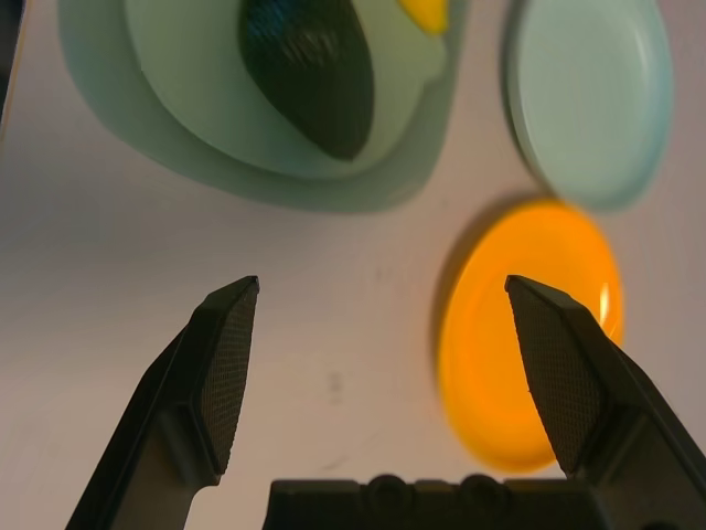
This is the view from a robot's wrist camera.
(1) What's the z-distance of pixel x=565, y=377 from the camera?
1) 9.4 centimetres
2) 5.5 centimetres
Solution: 1) 9.4 centimetres
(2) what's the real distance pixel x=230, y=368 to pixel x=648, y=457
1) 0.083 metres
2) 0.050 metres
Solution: 1) 0.083 metres
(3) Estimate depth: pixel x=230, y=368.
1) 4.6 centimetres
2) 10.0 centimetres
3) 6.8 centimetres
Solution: 2) 10.0 centimetres
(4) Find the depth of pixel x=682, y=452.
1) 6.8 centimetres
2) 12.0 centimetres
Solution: 1) 6.8 centimetres
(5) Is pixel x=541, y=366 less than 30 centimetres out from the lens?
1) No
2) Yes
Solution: 2) Yes
